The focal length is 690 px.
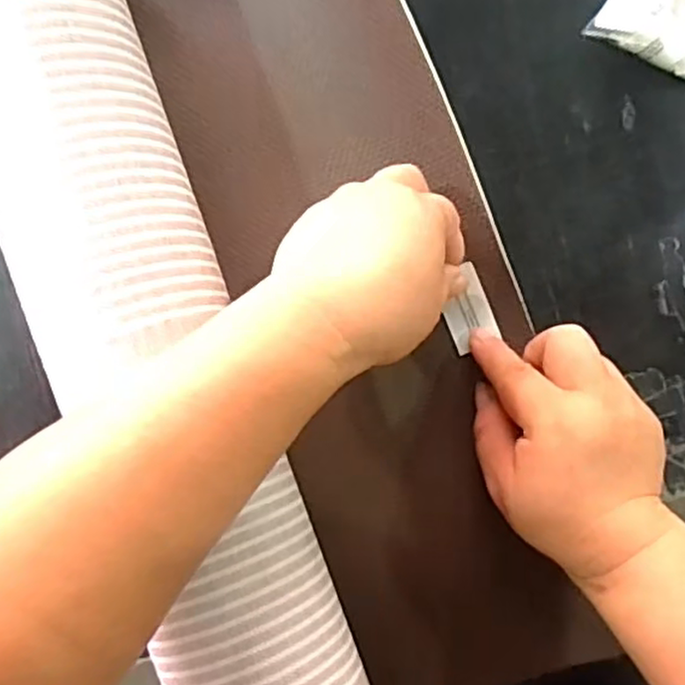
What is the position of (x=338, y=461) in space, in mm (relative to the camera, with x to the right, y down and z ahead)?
(-1, 71, 401)

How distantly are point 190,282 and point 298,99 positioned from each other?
134 mm

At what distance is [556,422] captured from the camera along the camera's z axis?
0.325 m

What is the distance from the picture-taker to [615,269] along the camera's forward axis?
0.394m

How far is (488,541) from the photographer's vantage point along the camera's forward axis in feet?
1.231

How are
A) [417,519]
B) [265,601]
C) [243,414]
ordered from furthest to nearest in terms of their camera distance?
[417,519] > [265,601] > [243,414]

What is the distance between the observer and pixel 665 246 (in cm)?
39.0

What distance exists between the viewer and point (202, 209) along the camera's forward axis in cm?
38.9

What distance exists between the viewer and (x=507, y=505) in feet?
1.130

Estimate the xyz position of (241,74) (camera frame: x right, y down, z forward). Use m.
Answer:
(-0.055, -0.149, 0.417)

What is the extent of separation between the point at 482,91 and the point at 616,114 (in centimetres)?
7.6

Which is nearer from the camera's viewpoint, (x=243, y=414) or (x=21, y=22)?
(x=243, y=414)

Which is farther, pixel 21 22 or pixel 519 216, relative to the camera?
pixel 519 216

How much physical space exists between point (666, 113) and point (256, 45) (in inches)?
9.17

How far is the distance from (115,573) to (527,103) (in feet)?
1.073

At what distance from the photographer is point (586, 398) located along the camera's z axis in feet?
1.076

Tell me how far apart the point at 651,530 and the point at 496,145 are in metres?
0.224

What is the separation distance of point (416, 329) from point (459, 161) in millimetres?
113

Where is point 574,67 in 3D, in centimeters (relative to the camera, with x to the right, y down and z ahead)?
(13.2, -15.2, 40.4)

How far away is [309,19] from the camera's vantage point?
40.3cm

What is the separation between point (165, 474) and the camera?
9.71 inches

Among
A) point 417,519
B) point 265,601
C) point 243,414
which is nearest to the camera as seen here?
point 243,414

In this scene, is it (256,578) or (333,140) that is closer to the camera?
(256,578)
